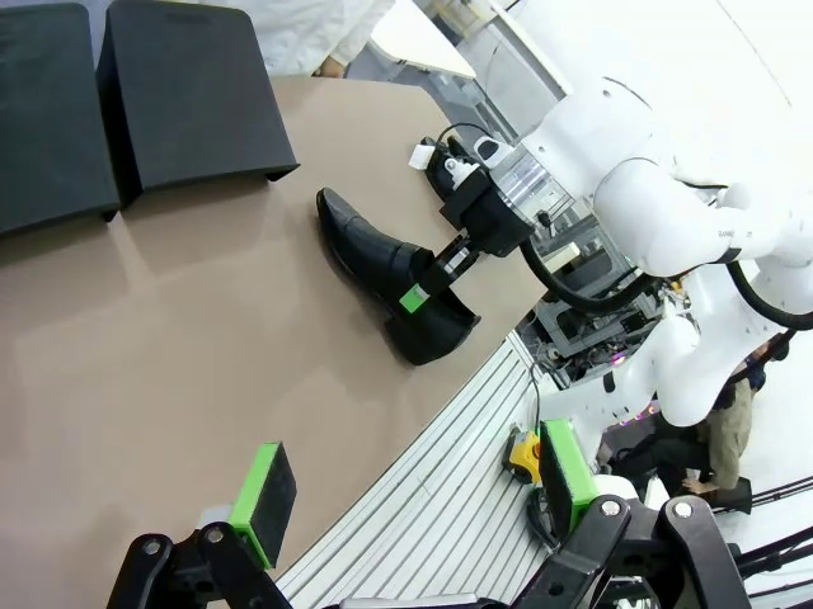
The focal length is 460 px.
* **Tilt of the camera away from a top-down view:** 52°
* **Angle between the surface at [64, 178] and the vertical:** 75°
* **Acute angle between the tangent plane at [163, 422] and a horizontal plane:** 0°
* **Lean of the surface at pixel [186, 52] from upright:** 75°
